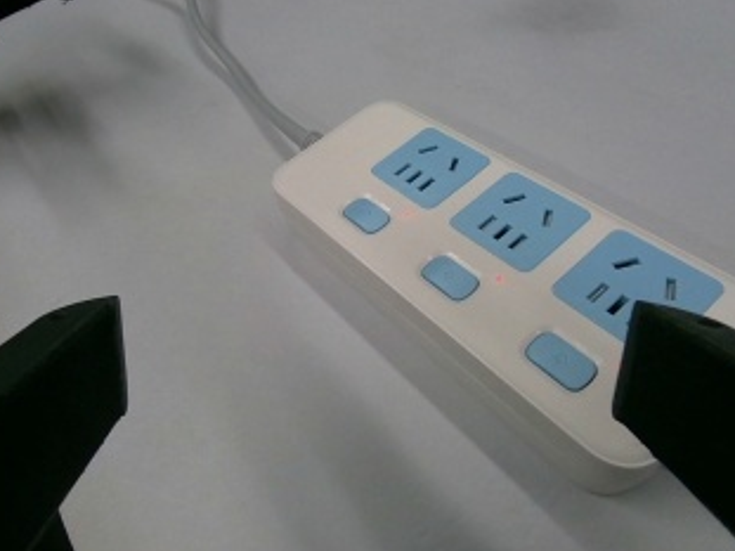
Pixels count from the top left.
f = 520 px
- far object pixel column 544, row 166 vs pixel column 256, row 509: pixel column 544, row 166
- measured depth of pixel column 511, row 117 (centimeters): 25.5
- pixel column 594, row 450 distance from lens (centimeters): 13.6
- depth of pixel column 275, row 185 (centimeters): 21.2
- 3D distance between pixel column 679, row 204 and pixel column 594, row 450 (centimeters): 12.0
